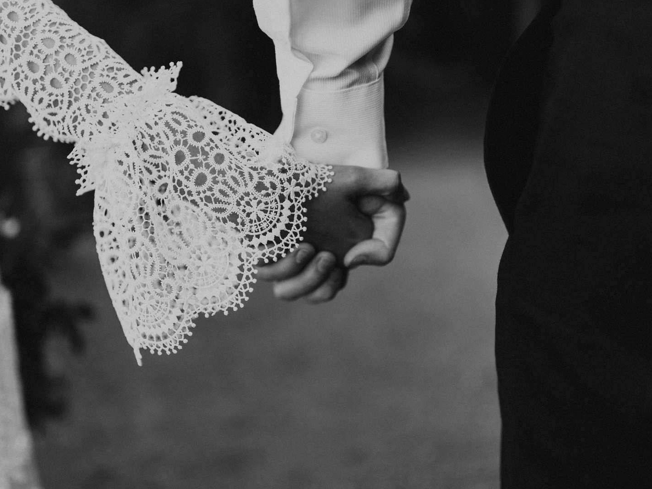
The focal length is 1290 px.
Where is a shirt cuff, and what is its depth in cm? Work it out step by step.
Pixel: (341, 126)
Edge pixels: (295, 126), (384, 126)
Span in the image = 384 − 295 = 89 px
True span ≈ 7.5 cm
Distance = focal length × true span / span in the image = 1290 × 7.5 / 89 = 108.7 cm
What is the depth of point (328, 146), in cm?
108.6
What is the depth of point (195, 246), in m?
1.00
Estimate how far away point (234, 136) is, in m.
1.01
